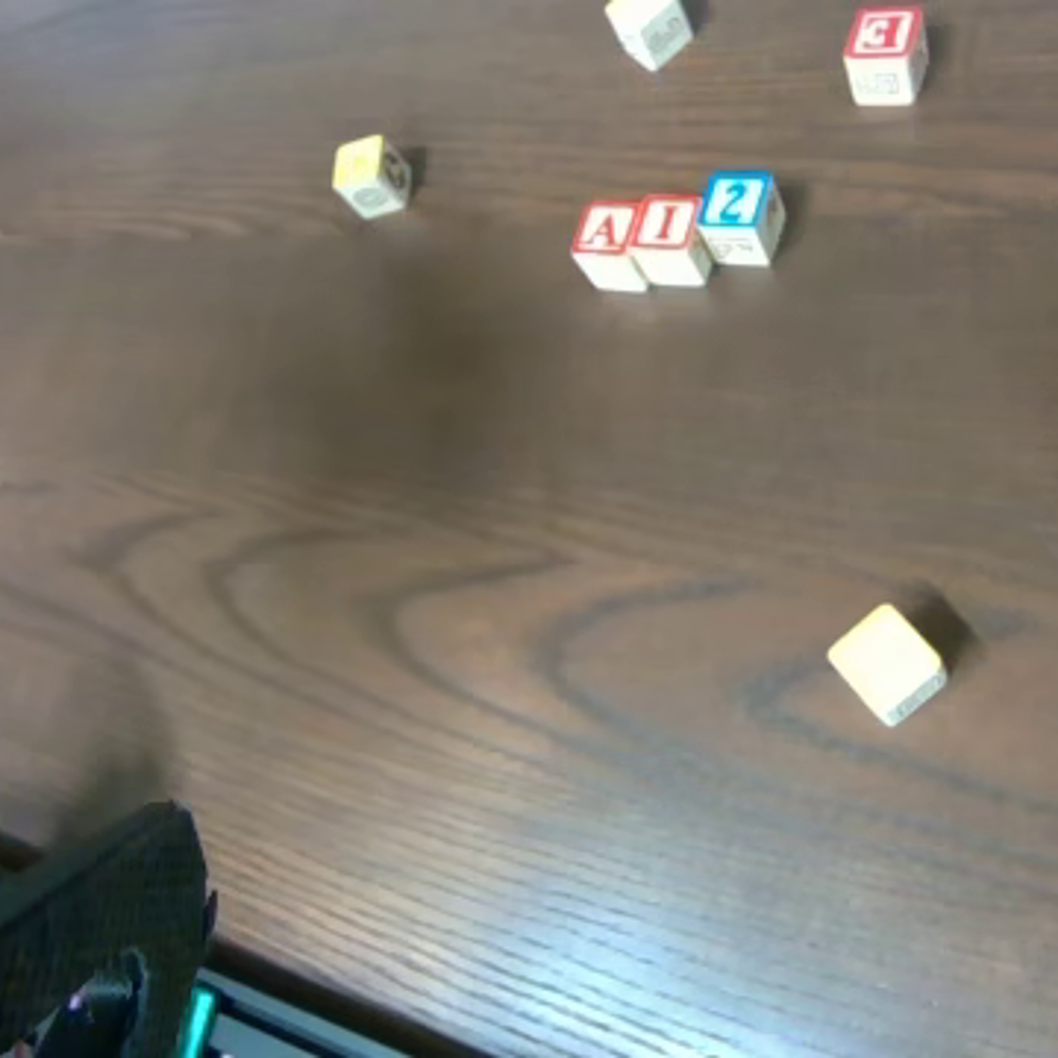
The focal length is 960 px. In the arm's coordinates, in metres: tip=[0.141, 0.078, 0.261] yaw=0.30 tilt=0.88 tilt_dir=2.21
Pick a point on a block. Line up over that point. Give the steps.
Block: pixel (886, 54)
Where the gripper would land: (946, 899)
Gap right in the image ≈ 0.016 m, ignoring height (the point only appears left of the landing spot because of the viewpoint)
Gap up in the image ≈ 0.355 m
Image right, in the arm's axes = (cos(yaw), sin(yaw)) = (cos(0.30), sin(0.30)) = (0.955, 0.296)
Image up, in the arm's axes = (-sin(yaw), cos(yaw)) = (-0.296, 0.955)
Move = gap right · image right + gap up · image up = 0.016 · (0.955, 0.296) + 0.355 · (-0.296, 0.955) = (-0.090, 0.344) m
Goal = tip + move = (0.141, 0.078) + (-0.090, 0.344) = (0.051, 0.422) m
Length of the move = √((-0.090)² + 0.344²) = 0.356 m
Lined up before moving (within 0.02 m)? 0.356 ≥ 0.02, so no
